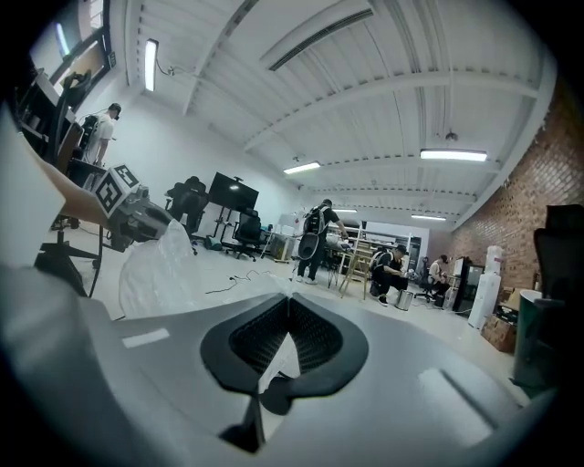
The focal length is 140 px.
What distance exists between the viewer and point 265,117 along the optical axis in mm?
2357

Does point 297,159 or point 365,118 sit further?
point 297,159

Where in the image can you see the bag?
(155, 265)

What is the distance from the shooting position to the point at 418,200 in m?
3.360

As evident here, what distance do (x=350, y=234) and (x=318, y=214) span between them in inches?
167.87

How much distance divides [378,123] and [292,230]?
9.847ft

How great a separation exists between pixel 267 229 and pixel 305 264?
209.7cm

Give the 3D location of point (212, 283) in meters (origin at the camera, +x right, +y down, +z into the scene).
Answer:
(-0.810, 0.558, 1.242)

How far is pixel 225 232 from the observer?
336.2cm

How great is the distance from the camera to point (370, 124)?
1.862m

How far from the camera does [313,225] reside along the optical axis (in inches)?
88.62

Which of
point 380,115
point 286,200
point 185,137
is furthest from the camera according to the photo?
point 286,200

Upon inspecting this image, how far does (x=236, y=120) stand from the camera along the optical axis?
100.98 inches

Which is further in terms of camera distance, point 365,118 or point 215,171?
point 215,171

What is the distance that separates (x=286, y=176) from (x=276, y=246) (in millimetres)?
2442

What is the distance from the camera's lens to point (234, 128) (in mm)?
2820

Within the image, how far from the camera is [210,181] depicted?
3017mm

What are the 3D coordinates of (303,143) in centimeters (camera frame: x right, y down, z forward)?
(28.6, -201.7, 294.0)
